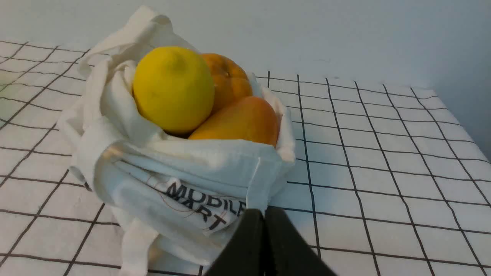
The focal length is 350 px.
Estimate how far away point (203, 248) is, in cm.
26.1
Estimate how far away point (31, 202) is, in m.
0.292
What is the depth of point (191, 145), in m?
0.277
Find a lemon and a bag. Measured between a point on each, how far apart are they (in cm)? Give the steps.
Lemon: at (173, 81), depth ≈ 27.2 cm
Bag: at (178, 185), depth ≈ 26.4 cm
Gap in the image plane ≈ 8.0 cm
Depth gap = 27.2 - 26.4 = 0.8 cm
Total distance = sqrt(gap in the image plane^2 + depth gap^2) = sqrt(8.0^2 + 0.8^2) = 8.0 cm
